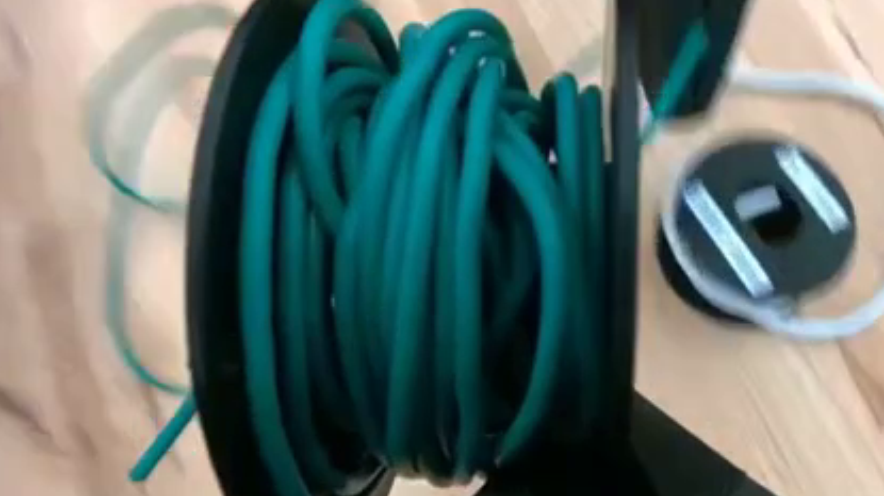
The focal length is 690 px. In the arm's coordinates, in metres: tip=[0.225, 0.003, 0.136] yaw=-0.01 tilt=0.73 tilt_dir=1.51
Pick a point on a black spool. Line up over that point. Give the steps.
Black spool: pixel (218, 258)
Where the gripper would land: (602, 410)
Error right in the image ≈ -0.048 m
Error up in the image ≈ 0.010 m
Image right, in the arm's axes = (cos(yaw), sin(yaw)) = (cos(-0.01), sin(-0.01)) = (1.000, -0.010)
Image up, in the arm's axes = (-sin(yaw), cos(yaw)) = (0.010, 1.000)
Move = error right · image right + error up · image up = -0.048 · (1.000, -0.010) + 0.010 · (0.010, 1.000) = (-0.048, 0.010) m
Target = tip + move = (0.225, 0.003) + (-0.048, 0.010) = (0.177, 0.013) m
Distance to move = √((-0.048)² + 0.010²) = 0.049 m
Lined up before moving (within 0.02 m)? 0.049 ≥ 0.02, so no
